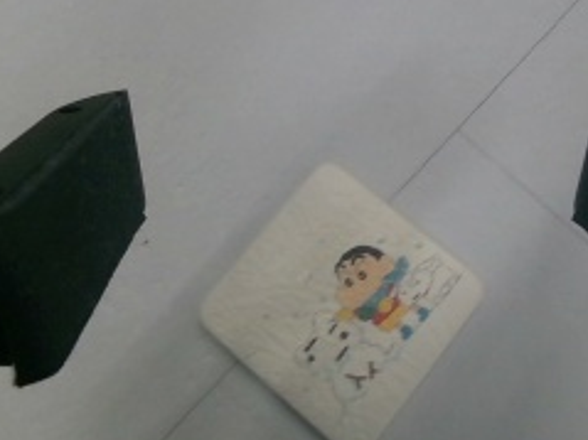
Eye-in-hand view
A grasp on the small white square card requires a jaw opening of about 5.6 cm.
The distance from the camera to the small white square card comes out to 14.2 cm.
